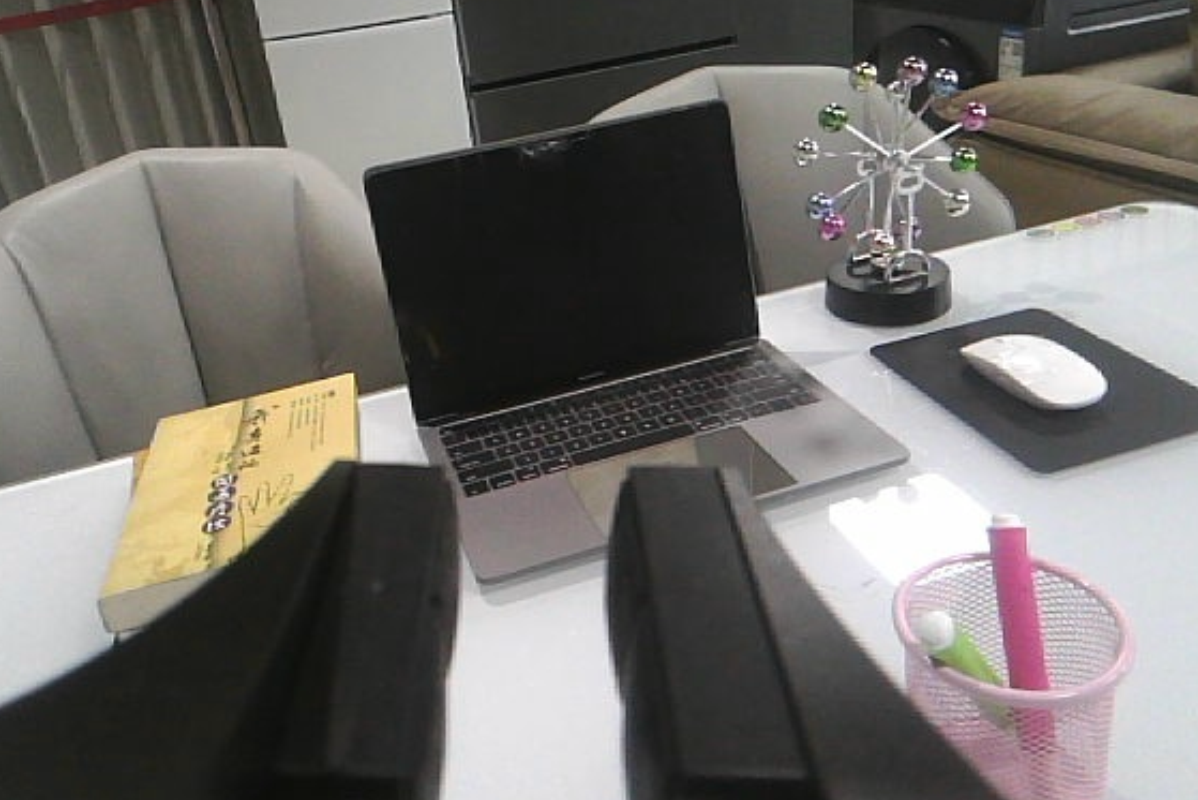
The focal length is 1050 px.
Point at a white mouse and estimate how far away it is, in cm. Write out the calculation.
Location: (1036, 369)
Endpoints: (981, 341), (1098, 400)
Apparent size = sqrt((1098 - 981)^2 + (400 - 341)^2) = 131 px
Real size ≈ 9.4 cm
Depth = focal length * real size / apparent size = 1050 * 9.4 / 131 = 75.3 cm
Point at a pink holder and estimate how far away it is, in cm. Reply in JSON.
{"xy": [1036, 741], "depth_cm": 41.1}
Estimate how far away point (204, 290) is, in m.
1.123
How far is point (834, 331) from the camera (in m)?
0.907
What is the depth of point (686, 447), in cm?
74.4
